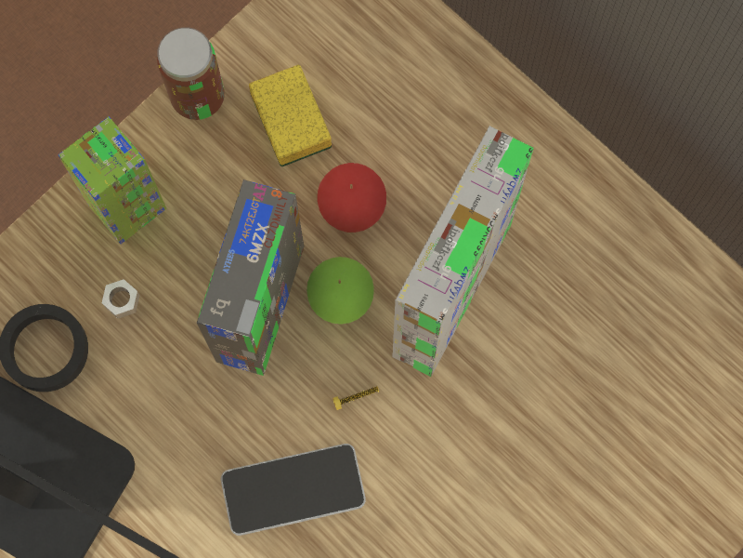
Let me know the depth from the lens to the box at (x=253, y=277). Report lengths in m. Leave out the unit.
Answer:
1.66
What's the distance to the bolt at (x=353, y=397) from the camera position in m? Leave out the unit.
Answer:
1.83
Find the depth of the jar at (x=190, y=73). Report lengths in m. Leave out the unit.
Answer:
1.80
